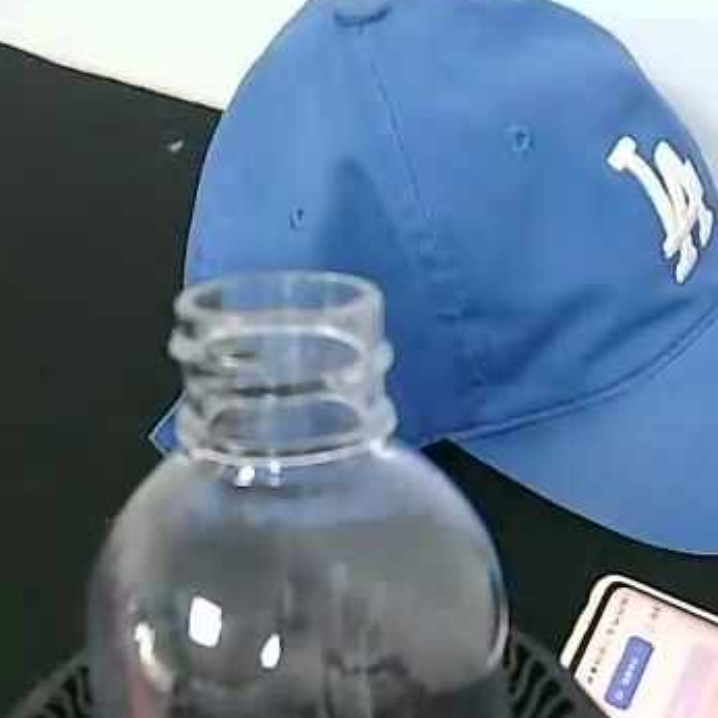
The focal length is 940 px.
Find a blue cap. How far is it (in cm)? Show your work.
Location: (541, 276)
Edge pixels: (450, 439), (677, 116)
Apparent span = sqrt((677 - 450)^2 + (439 - 116)^2) = 395 px
Physical span: about 11.6 cm
Depth = focal length * physical span / apparent span = 940 * 11.6 / 395 = 27.6 cm
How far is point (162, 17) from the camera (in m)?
0.426
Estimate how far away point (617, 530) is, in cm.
29.3
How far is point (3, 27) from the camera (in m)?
0.459
